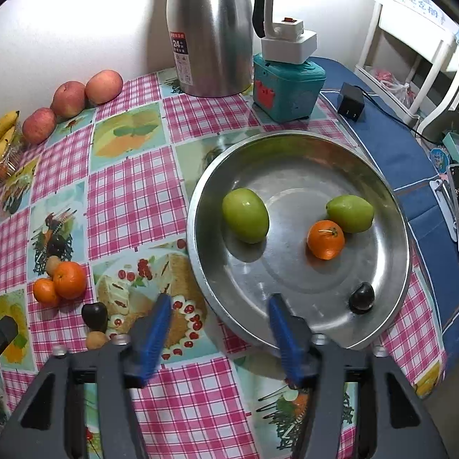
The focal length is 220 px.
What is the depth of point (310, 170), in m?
0.228
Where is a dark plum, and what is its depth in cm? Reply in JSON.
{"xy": [362, 297], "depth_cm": 16.7}
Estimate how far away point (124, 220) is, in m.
0.224
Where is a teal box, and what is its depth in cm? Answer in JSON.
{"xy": [287, 87], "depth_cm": 20.0}
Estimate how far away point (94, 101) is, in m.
0.294
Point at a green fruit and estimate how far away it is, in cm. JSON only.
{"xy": [245, 220], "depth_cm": 18.1}
